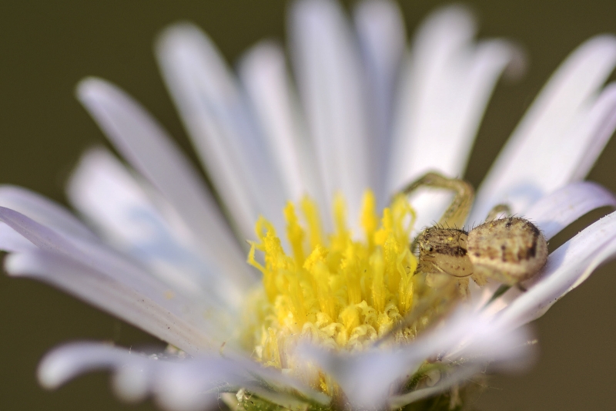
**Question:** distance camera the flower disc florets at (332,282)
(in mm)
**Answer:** About 50 mm from the camera.

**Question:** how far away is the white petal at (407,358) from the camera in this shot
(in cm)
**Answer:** That's 3.8 cm.

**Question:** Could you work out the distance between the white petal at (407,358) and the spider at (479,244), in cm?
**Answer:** ~1.0 cm

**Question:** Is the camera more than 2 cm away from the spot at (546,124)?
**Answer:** Yep

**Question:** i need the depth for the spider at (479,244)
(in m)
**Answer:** It's 0.046 m away.

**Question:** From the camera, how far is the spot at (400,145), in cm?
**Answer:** Close to 6.5 cm.

